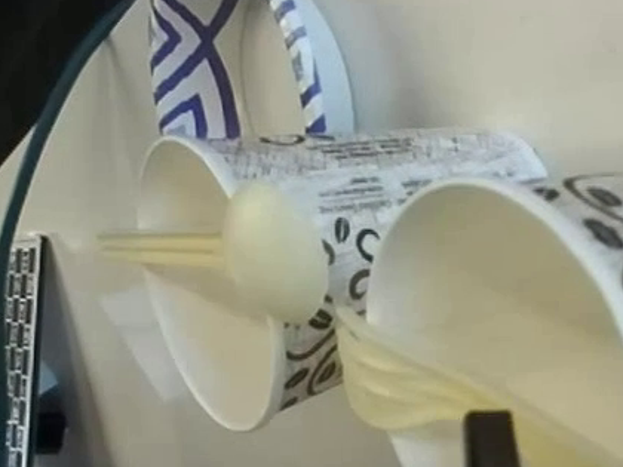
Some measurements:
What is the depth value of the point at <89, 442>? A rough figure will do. roughly 97 cm
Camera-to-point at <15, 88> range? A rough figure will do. roughly 408 cm
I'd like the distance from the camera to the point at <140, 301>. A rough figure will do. roughly 75 cm
